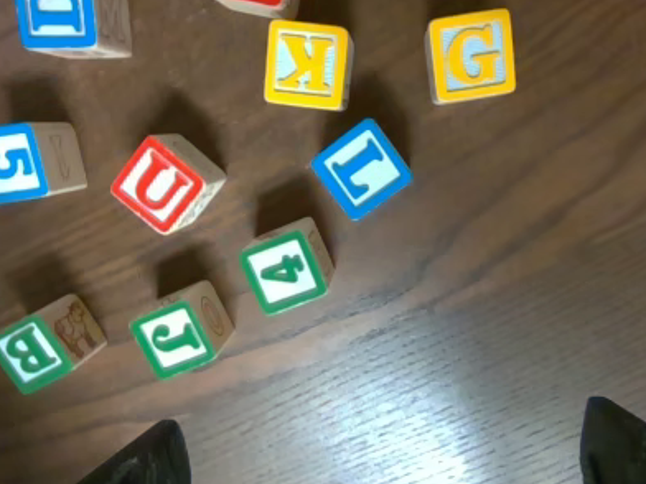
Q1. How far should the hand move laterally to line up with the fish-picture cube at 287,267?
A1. 0.03 metres left

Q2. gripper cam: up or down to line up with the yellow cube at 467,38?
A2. Up

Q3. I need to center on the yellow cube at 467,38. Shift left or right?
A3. Right

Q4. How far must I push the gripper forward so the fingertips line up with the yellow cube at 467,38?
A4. Roughly 0.14 metres

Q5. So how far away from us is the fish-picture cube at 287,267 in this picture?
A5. Roughly 0.22 metres

